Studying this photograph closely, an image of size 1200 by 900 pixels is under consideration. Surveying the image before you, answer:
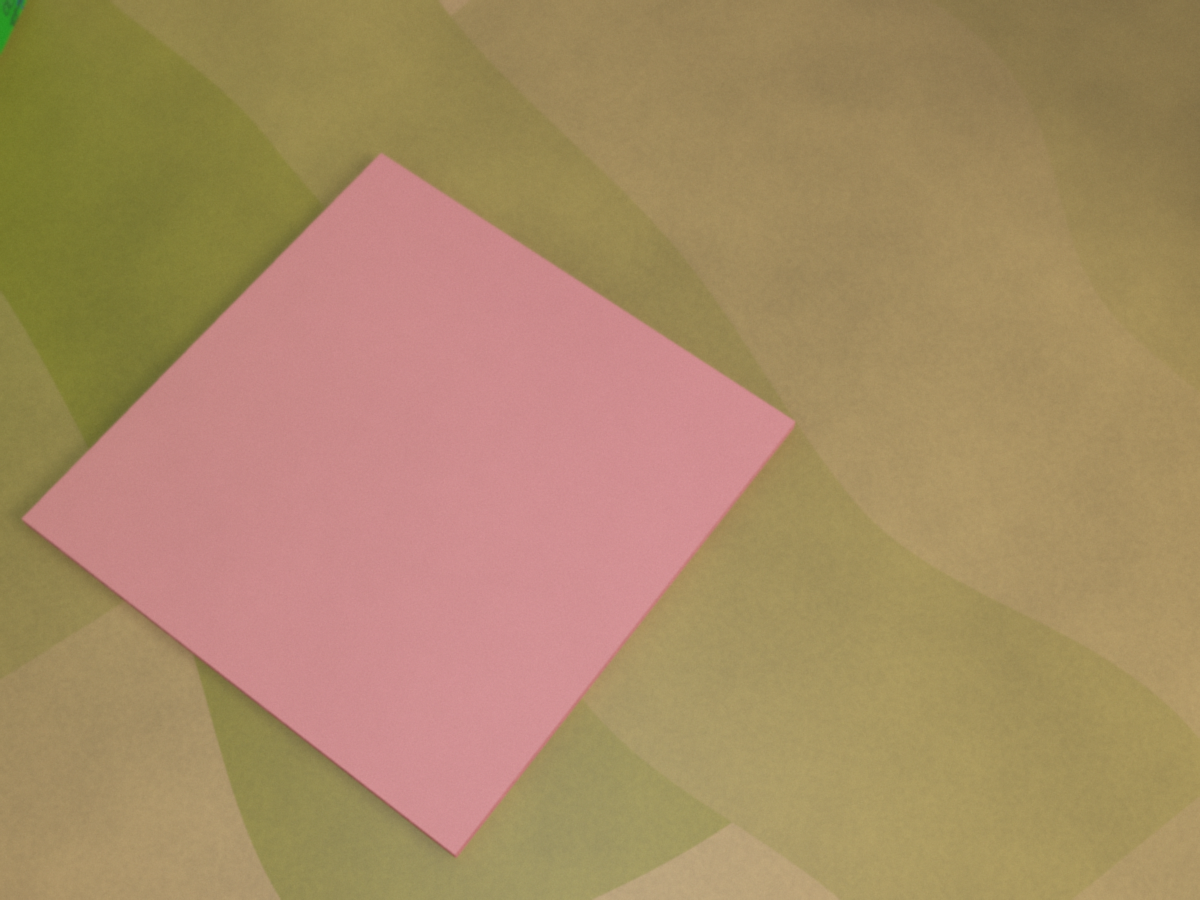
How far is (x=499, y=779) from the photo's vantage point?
230mm

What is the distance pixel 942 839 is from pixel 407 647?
78 millimetres

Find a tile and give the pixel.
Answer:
(413, 494)

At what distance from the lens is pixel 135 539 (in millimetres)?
245

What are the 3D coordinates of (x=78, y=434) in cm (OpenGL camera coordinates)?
(-7.8, 0.2, -25.5)

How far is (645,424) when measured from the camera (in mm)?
254

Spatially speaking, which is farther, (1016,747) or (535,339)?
(535,339)

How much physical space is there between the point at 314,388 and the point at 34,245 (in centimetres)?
5.4

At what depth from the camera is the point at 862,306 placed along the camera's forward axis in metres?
0.266

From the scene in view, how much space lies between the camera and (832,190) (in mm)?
275

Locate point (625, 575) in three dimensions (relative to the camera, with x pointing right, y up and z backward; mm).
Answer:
(4, -18, -244)

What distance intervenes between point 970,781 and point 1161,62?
0.431ft

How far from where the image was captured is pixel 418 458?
0.251 meters

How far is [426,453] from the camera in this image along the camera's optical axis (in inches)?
9.91

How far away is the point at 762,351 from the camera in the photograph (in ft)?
0.860

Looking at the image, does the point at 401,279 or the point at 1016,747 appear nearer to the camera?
the point at 1016,747

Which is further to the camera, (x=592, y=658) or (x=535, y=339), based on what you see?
(x=535, y=339)

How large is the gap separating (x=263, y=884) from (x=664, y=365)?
0.095 metres
